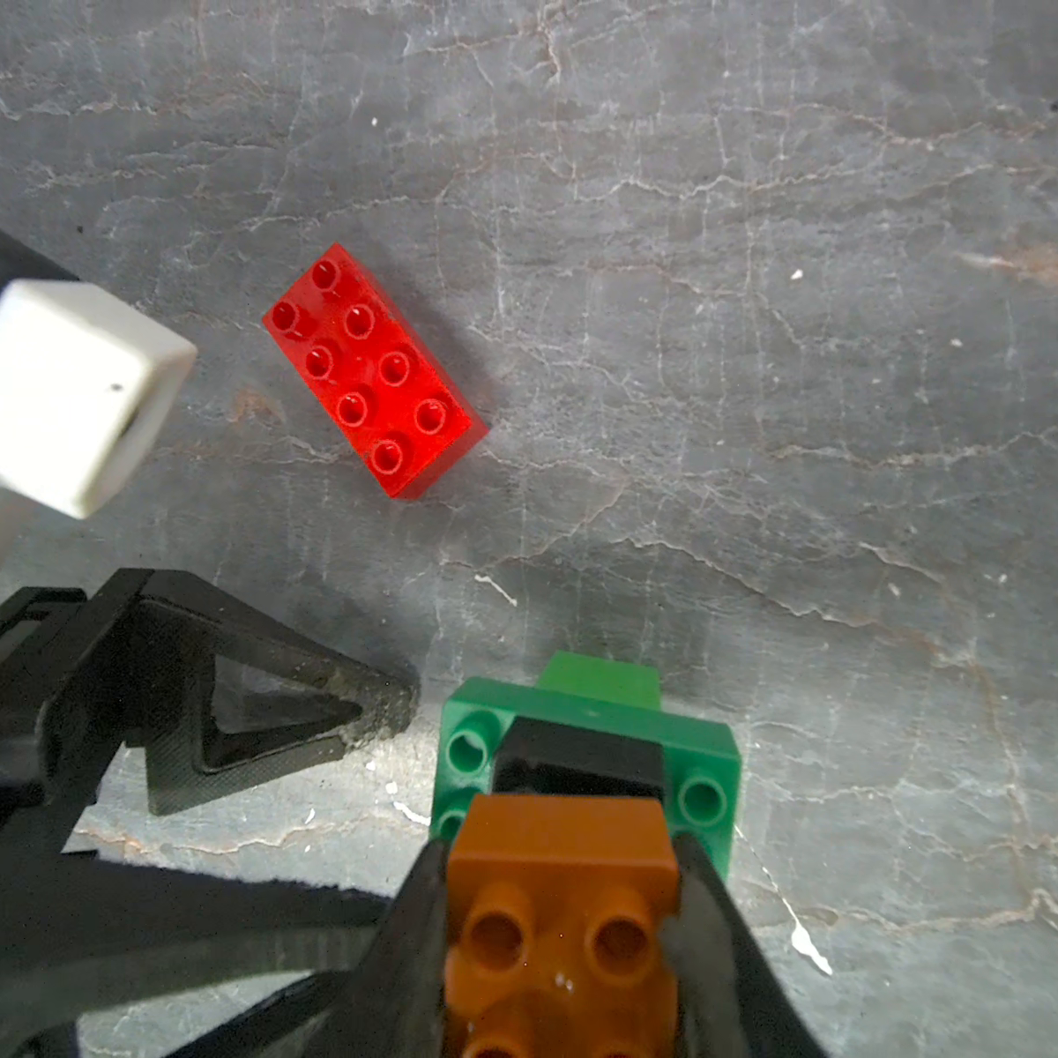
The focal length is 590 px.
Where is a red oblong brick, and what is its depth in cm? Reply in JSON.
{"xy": [376, 369], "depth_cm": 16.9}
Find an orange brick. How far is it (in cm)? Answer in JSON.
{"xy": [560, 926], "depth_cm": 7.9}
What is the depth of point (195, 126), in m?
0.196
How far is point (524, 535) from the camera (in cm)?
18.4
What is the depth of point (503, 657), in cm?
18.5
